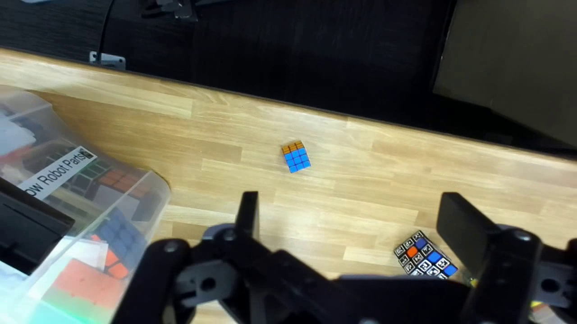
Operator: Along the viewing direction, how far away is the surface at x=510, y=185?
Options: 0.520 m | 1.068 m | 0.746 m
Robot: 0.520 m
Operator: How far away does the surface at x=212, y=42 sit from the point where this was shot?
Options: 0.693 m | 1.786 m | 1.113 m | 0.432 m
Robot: 1.113 m
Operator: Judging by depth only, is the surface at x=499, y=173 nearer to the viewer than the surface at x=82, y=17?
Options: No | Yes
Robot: Yes
